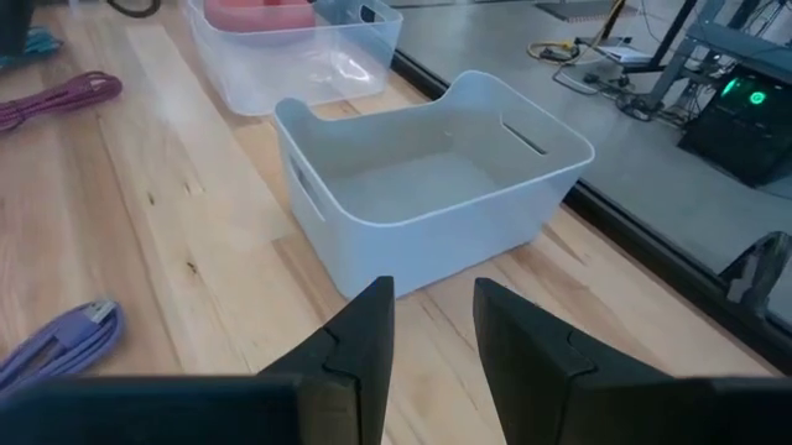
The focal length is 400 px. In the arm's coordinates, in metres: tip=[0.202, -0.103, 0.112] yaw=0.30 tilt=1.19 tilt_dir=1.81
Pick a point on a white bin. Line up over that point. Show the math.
White bin: pixel (432, 186)
Spot straight below the gripper: below the image
Error right in the image ≈ 0.038 m
Error up in the image ≈ 0.215 m
Image right, in the arm's axes = (cos(yaw), sin(yaw)) = (cos(0.30), sin(0.30)) = (0.955, 0.296)
Image up, in the arm's axes = (-sin(yaw), cos(yaw)) = (-0.296, 0.955)
Move = error right * image right + error up * image up = 0.038 * (0.955, 0.296) + 0.215 * (-0.296, 0.955) = (-0.027, 0.217) m
New position = tip + move = (0.202, -0.103) + (-0.027, 0.217) = (0.175, 0.114) m
Length of the move = sqrt((-0.027)^2 + 0.217^2) = 0.219 m
Lined up before the move (within 0.02 m)? 0.219 >= 0.02, so no
